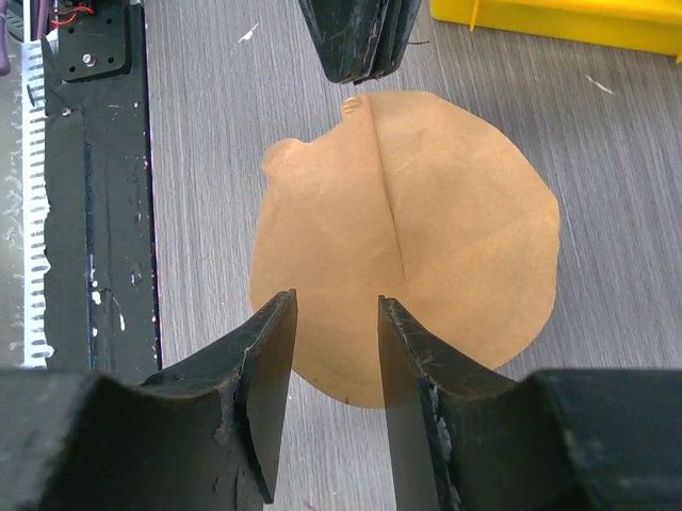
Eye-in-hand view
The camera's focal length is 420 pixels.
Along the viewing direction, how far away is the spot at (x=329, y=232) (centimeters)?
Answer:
~14.6 cm
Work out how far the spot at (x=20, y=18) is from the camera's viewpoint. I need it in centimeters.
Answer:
~41.6 cm
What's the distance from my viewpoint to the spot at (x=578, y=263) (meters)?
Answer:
~0.300 m
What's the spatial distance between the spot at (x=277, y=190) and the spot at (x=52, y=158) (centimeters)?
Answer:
~34.8 cm
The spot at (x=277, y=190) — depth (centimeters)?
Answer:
~14.6 cm
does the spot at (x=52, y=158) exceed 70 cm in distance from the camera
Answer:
No
